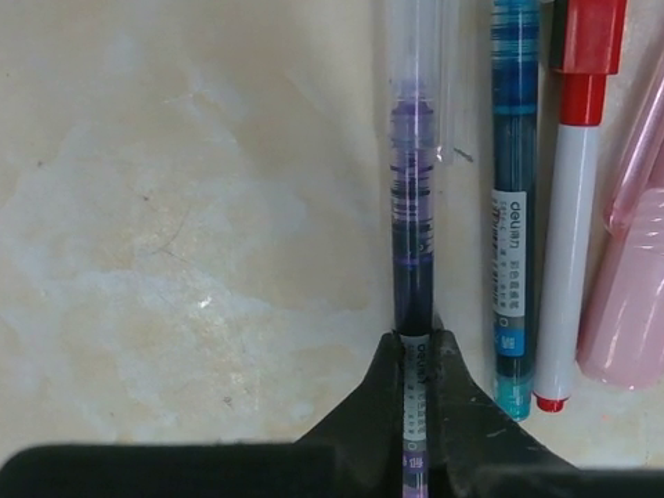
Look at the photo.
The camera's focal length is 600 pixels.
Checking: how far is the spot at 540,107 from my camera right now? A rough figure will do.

Maybe 13 cm.

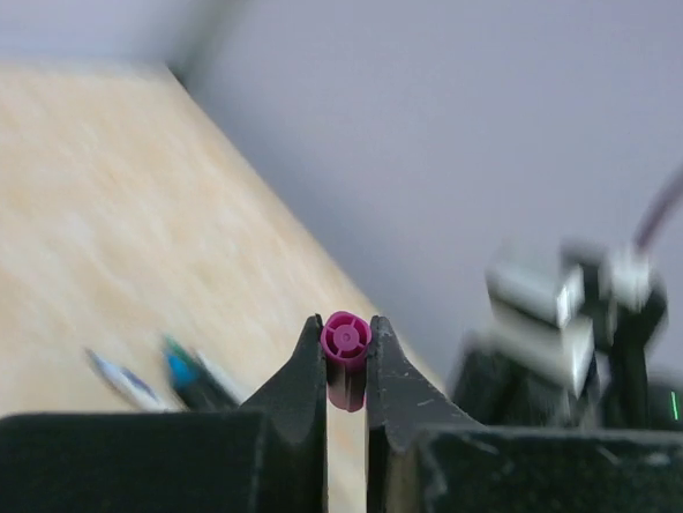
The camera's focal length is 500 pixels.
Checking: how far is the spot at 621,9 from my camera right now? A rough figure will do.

Maybe 52 cm.

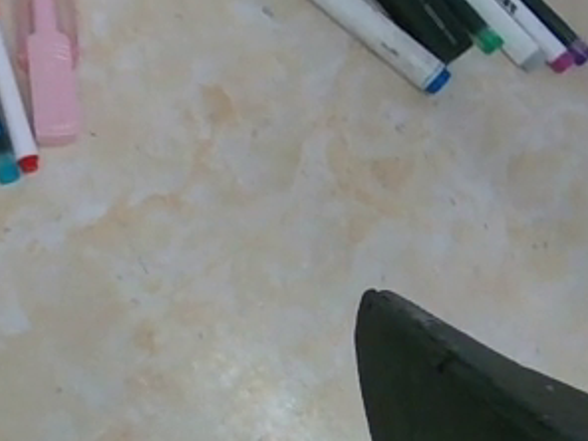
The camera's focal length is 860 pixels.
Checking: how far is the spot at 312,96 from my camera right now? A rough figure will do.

Maybe 41 cm.

